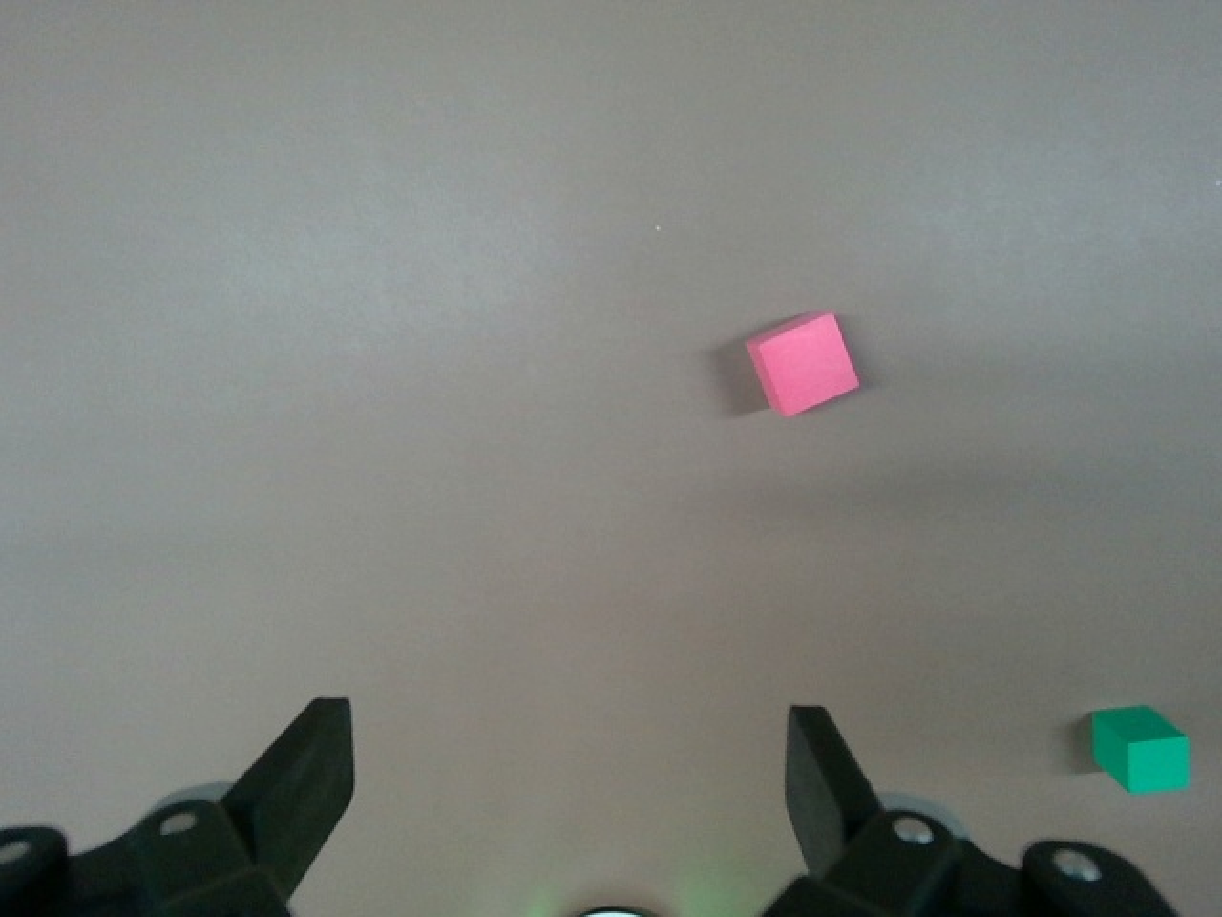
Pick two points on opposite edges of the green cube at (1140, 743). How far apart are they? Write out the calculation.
True size: about 7.1 cm
Edges: (1140, 707), (1140, 791)
Apparent size = 791 - 707 = 84 px
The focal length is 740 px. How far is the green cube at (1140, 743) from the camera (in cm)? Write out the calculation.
Distance = focal length * true size / apparent size = 740 * 7.1 / 84 = 62.5 cm
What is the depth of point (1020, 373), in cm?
60.1
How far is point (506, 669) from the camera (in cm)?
66.5
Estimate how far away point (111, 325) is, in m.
0.61
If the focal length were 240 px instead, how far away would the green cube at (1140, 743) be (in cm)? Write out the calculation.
Distance = focal length * true size / apparent size = 240 * 7.1 / 84 = 20.3 cm
